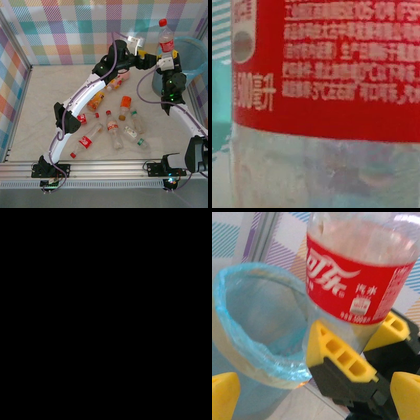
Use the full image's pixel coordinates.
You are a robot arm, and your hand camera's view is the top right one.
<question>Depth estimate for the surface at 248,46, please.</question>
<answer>~6.0cm.</answer>
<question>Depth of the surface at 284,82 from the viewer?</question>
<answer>~5.3cm.</answer>
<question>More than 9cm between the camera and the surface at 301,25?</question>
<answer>No.</answer>
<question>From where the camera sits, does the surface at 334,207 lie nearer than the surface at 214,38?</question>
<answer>Yes.</answer>
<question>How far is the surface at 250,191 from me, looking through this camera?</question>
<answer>~6.3cm.</answer>
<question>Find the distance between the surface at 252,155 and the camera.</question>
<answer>~6.1cm.</answer>
